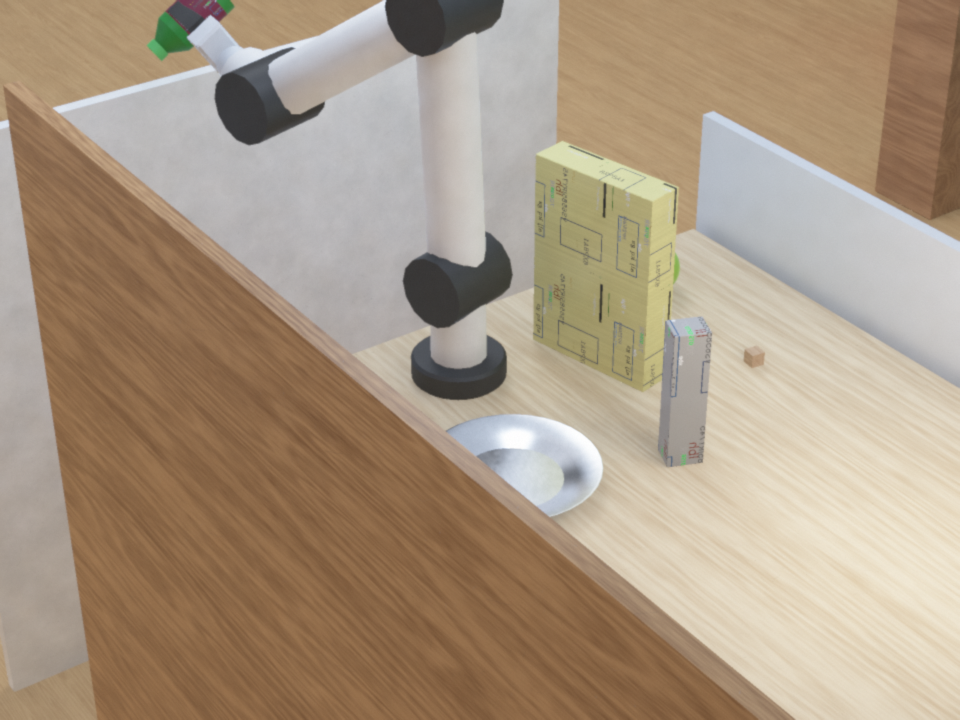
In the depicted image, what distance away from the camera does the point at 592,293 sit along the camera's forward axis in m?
2.543

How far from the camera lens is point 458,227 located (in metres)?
2.430

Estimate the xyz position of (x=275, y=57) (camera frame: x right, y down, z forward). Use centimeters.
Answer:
(-26.3, -38.8, 247.6)

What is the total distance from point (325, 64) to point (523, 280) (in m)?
0.968

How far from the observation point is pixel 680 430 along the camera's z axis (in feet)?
7.820

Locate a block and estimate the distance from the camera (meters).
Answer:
(754, 356), 2.594 meters

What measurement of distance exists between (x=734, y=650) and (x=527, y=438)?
45.1cm

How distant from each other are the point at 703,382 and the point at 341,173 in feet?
2.734

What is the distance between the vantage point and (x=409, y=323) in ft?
10.423

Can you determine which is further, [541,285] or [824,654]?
[541,285]

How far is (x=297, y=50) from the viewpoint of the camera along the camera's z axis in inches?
95.43

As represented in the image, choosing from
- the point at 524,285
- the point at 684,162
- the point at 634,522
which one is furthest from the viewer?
the point at 684,162

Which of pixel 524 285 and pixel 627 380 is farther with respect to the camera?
pixel 524 285

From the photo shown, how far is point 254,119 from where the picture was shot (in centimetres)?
244.7

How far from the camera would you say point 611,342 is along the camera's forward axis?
255.6cm

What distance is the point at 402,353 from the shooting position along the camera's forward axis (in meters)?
2.637

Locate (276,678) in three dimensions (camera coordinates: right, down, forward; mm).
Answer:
(-215, 337, 2039)

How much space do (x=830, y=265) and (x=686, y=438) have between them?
467 millimetres
